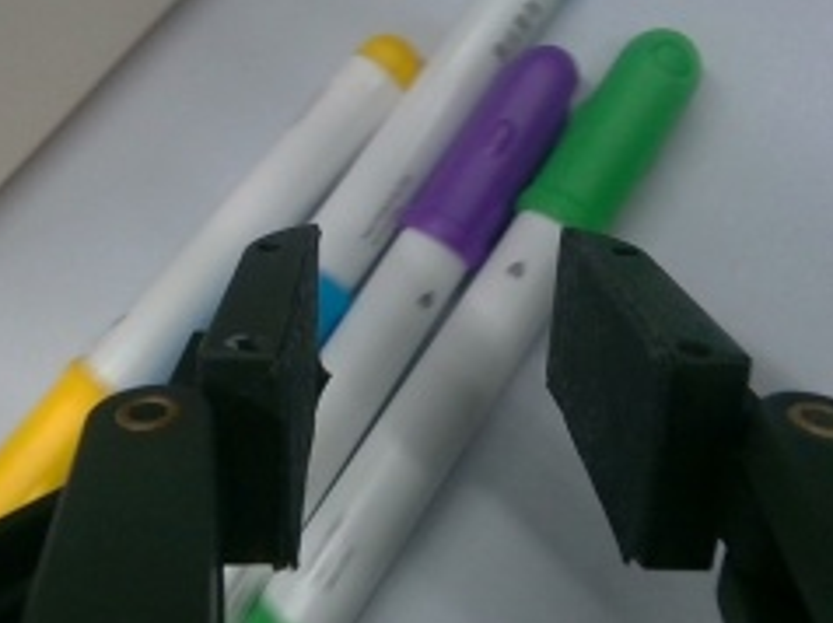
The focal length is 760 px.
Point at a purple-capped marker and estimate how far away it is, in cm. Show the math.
Position in the image: (460, 211)
Endpoints: (390, 252), (454, 295)
Size in the image = sqrt((454 - 390)^2 + (295 - 252)^2) = 77 px
Physical size ≈ 1.4 cm
Depth = focal length * physical size / size in the image = 760 * 1.4 / 77 = 13.8 cm
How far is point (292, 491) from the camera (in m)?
0.075
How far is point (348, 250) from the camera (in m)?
0.145
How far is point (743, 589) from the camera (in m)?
0.065
